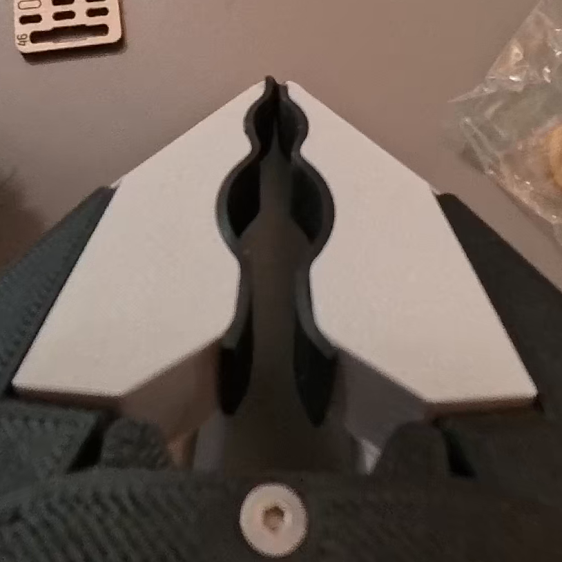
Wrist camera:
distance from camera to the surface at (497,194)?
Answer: It's roughly 15.4 cm from the lens.
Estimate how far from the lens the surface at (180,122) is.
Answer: Approximately 14.6 cm.
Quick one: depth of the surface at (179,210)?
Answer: Roughly 9.1 cm from the viewpoint.
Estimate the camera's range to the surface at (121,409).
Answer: That's 6.9 cm.
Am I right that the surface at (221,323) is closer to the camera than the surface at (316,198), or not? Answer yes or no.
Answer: Yes.
